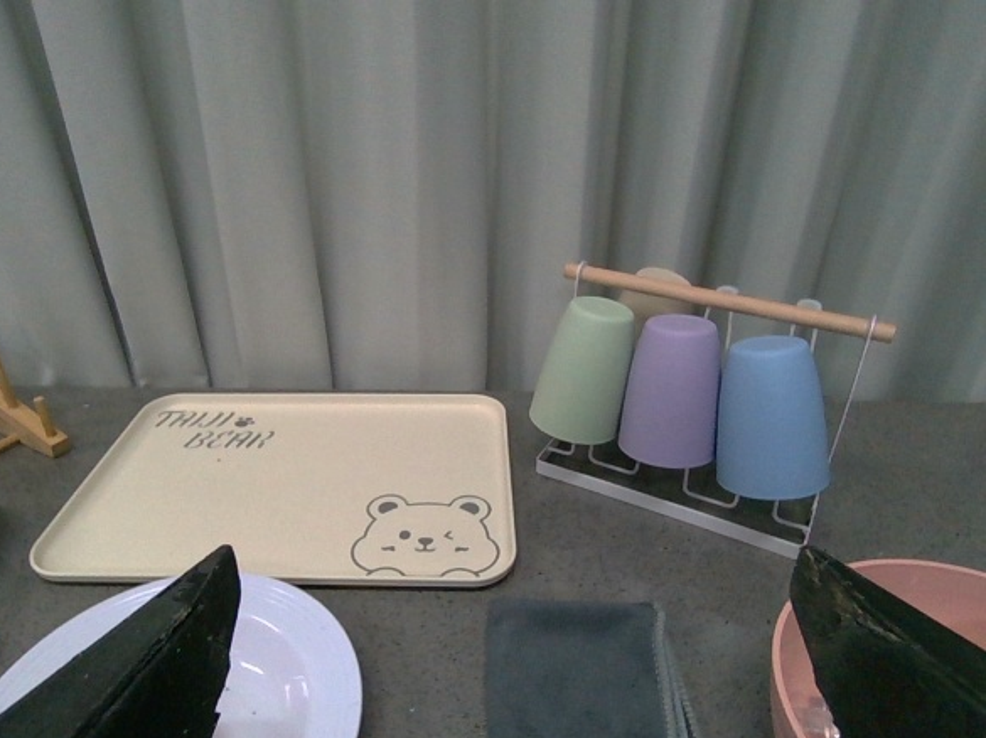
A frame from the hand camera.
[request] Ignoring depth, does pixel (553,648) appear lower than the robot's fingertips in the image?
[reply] Yes.
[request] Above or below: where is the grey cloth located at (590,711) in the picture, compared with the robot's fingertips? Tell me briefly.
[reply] In the picture, the grey cloth located at (590,711) is below the robot's fingertips.
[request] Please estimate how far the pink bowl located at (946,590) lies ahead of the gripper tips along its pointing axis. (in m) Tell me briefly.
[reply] Something like 0.202 m.
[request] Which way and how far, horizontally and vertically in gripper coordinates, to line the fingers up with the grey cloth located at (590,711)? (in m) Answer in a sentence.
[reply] The alignment correction needed for the grey cloth located at (590,711) in gripper coordinates is 0.077 m to the right and 0.283 m down.
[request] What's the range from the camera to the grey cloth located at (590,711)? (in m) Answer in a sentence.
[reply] The camera is 0.397 m from the grey cloth located at (590,711).
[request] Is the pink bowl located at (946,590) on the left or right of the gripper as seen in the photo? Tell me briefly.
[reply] The pink bowl located at (946,590)? right.
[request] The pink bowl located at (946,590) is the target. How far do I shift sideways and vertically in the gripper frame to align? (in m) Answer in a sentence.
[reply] The alignment correction needed for the pink bowl located at (946,590) in the gripper's frame is 0.275 m to the right and 0.207 m down.
